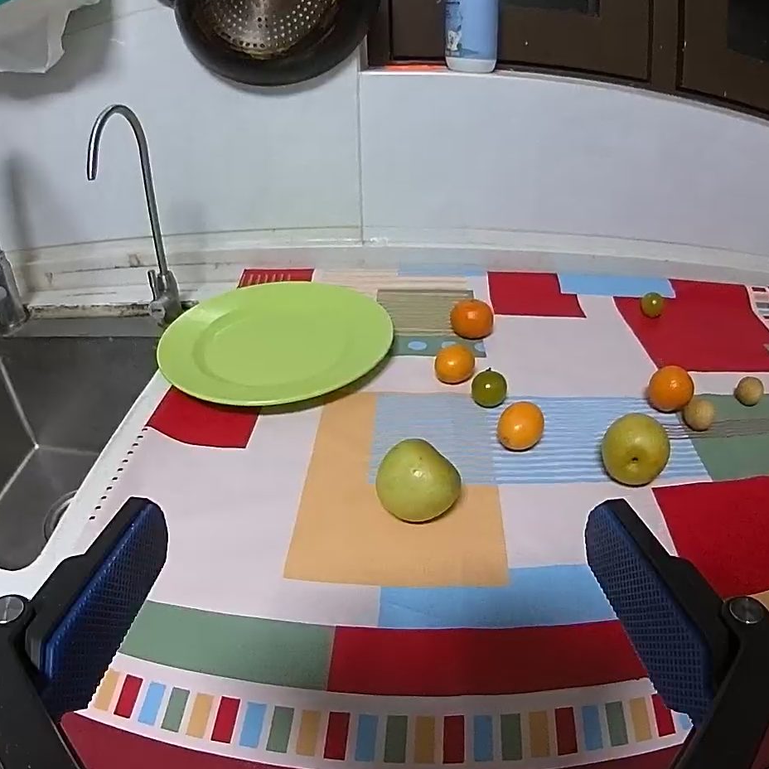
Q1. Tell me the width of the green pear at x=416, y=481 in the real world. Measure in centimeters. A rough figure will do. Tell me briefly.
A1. 5 centimeters

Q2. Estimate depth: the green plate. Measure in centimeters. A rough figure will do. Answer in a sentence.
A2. It's roughly 48 centimeters from the lens.

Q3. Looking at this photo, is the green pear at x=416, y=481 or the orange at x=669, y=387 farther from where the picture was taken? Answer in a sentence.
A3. The orange lies farther out.

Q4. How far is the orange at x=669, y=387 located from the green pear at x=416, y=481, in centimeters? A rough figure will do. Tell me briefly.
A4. 23 centimeters

